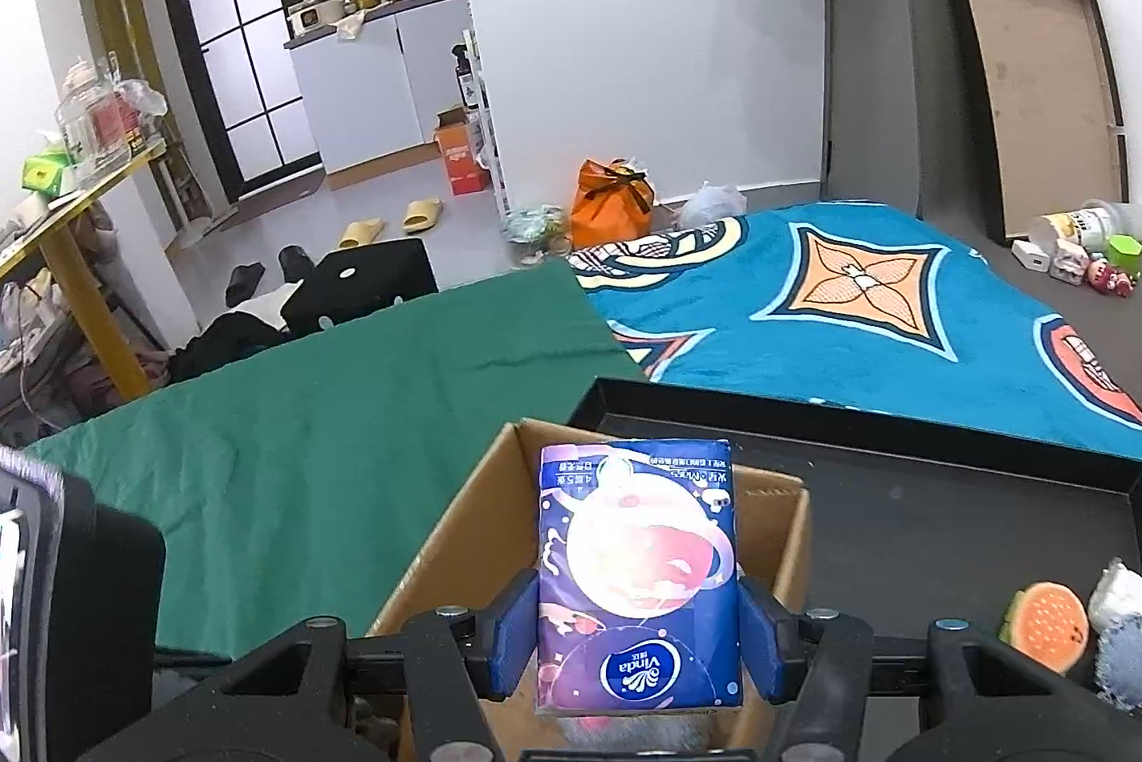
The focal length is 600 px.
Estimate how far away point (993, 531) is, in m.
0.301
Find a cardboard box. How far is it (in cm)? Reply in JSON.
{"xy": [468, 177], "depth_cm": 175.8}
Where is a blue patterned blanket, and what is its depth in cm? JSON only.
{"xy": [851, 304], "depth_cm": 47.4}
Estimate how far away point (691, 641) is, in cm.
11.4
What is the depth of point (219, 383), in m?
0.509
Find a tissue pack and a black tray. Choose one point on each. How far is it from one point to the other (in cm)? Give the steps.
Tissue pack: pixel (637, 576), depth ≈ 11.8 cm
Black tray: pixel (932, 519), depth ≈ 31.4 cm
Offset in the image plane ≈ 16.9 cm
Depth offset = 31.4 - 11.8 = 19.6 cm
Distance = √(offset in the image plane² + depth offset²) = √(16.9² + 19.6²) = 25.9 cm
